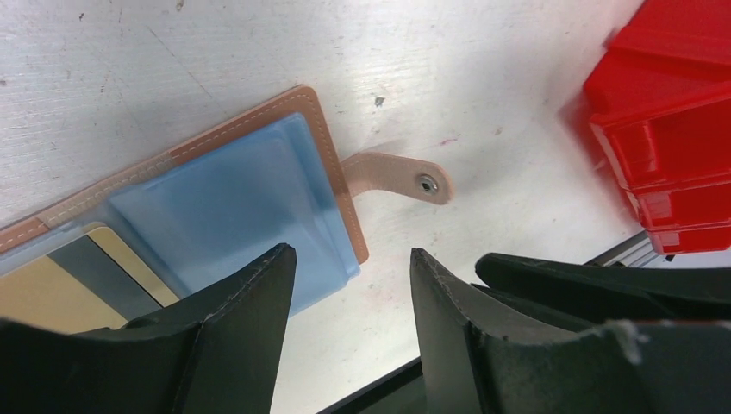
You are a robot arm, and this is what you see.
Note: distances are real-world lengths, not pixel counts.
Between the spot at (324, 244) and the spot at (155, 354), the distance is 13 cm.
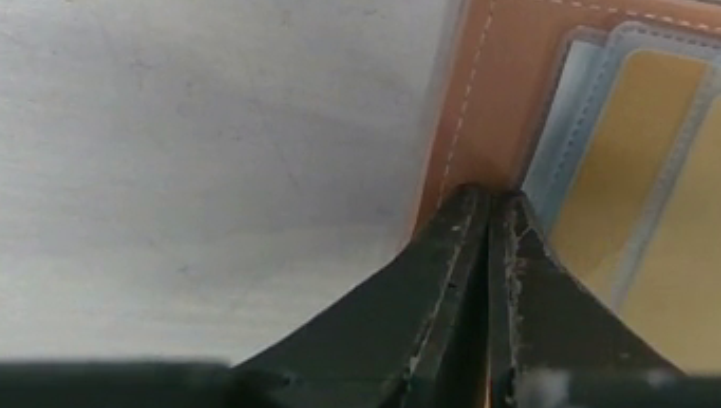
Between the spot at (163, 258) and the spot at (409, 168), the distance is 4 cm.
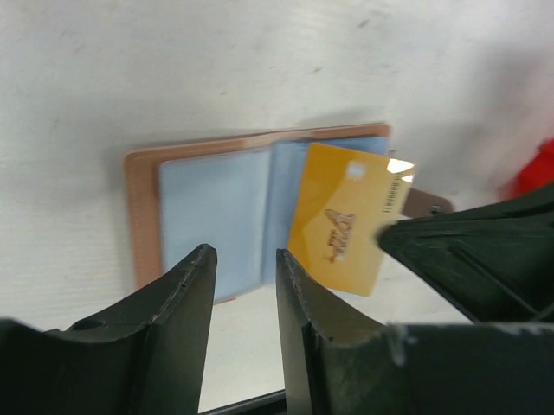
Between the spot at (218, 313) and the spot at (119, 262), the distance is 8 cm.
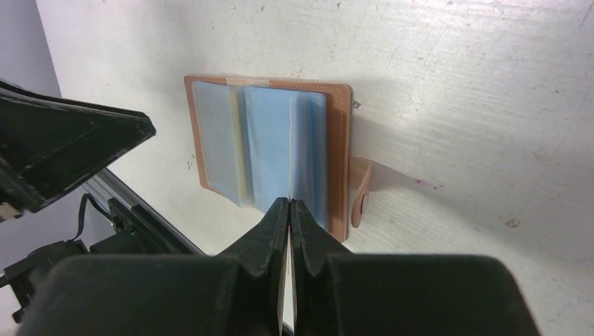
Between the spot at (557, 299) and the spot at (314, 30), the distance is 18 cm.
